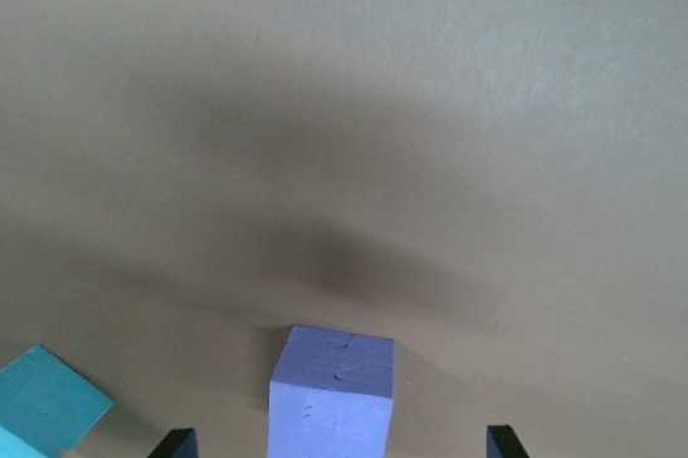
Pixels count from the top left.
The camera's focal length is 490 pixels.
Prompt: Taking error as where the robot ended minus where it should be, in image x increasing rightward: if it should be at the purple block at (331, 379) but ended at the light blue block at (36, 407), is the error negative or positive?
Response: negative

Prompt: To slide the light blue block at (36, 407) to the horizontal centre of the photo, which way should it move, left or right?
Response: right

